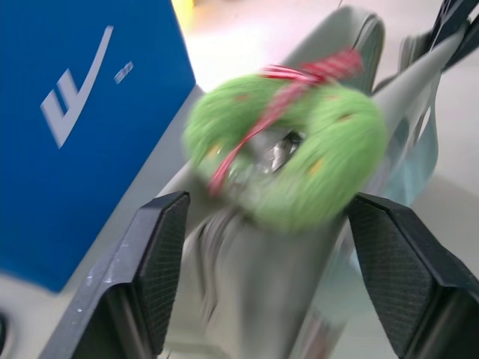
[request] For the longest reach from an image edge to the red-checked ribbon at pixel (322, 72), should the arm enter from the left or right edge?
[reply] left
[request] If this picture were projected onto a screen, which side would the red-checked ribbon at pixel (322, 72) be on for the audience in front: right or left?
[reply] right
